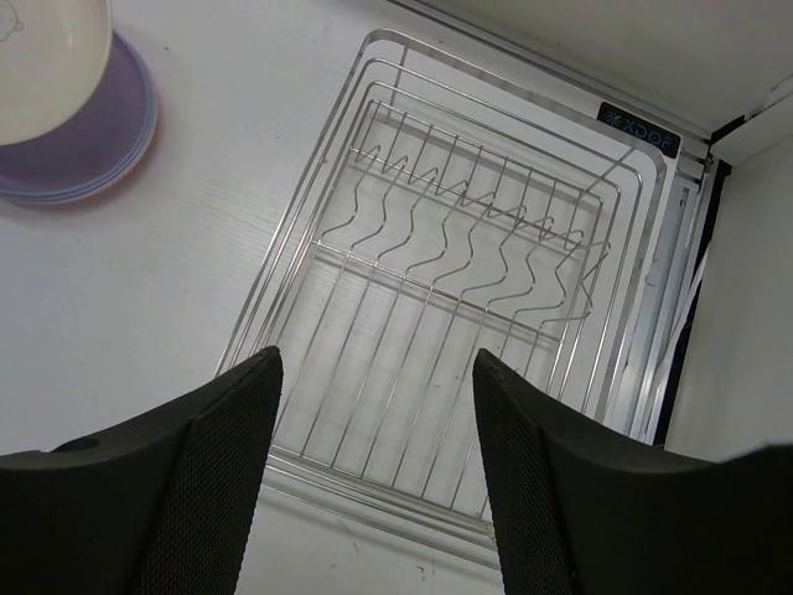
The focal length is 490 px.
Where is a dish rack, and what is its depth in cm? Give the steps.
Location: (466, 216)
Edge pixels: (351, 518), (540, 96)
Span in pixels = √((540 − 351)² + (518 − 96)²) = 462 px
True span ≈ 50.8 cm
Distance from the camera = focal length × true span ÷ span in pixels = 490 × 50.8 ÷ 462 = 53.9 cm
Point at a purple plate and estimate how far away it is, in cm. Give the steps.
Location: (76, 160)
Edge pixels: (23, 199), (148, 75)
Span in pixels = √((148 − 23)² + (199 − 75)²) = 176 px
True span ≈ 16.7 cm
Distance from the camera = focal length × true span ÷ span in pixels = 490 × 16.7 ÷ 176 = 46.5 cm
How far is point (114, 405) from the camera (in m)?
0.451
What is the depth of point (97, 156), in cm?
46.7
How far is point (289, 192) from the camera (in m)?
0.507
